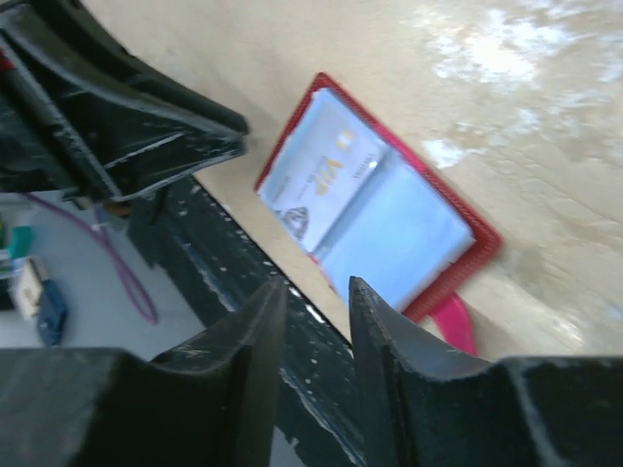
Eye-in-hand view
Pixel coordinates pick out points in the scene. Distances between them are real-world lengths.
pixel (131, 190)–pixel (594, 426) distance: 9 in
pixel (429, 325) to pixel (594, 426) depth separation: 8 in
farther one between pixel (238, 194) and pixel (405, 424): Pixel (238, 194)
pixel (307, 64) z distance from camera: 10 in
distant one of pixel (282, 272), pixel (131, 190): Pixel (282, 272)
